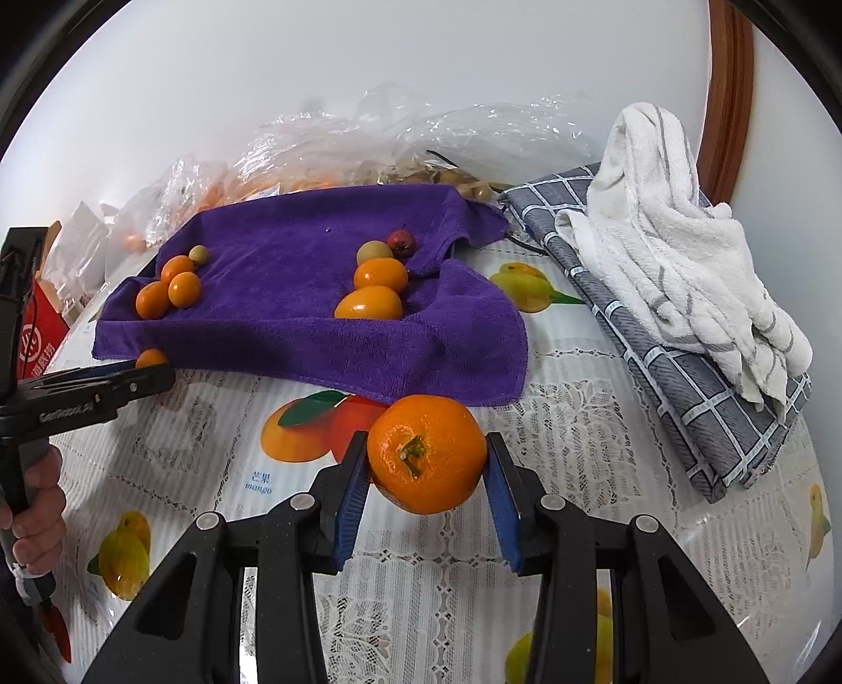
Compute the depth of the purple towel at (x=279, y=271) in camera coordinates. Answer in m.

Approximately 0.256 m.

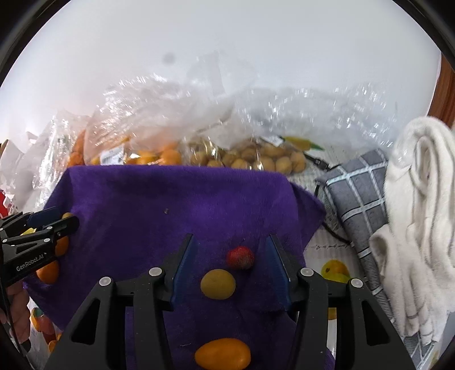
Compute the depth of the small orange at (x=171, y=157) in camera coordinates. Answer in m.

Approximately 0.215 m.

